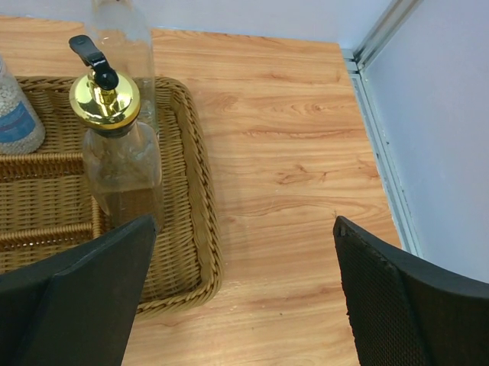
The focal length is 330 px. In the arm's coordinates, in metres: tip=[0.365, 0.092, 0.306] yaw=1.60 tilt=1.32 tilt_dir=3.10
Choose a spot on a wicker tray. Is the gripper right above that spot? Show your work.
Wicker tray: pixel (17, 211)
Spot straight below the gripper: (197, 287)
Offset right in the image ≈ -0.211 m
Offset up in the image ≈ 0.083 m
Image right, in the arm's axes = (cos(yaw), sin(yaw)) = (cos(1.60), sin(1.60)) = (-0.029, 1.000)
Image up, in the arm's axes = (-sin(yaw), cos(yaw)) = (-1.000, -0.029)
Move = offset right * image right + offset up * image up = -0.211 * (-0.029, 1.000) + 0.083 * (-1.000, -0.029) = (-0.077, -0.213) m
New position = tip + move = (0.365, 0.092) + (-0.077, -0.213) = (0.288, -0.121) m
Length of the move = sqrt((-0.077)^2 + (-0.213)^2) = 0.226 m
Lined up (within 0.02 m)? 0.226 >= 0.02, so no
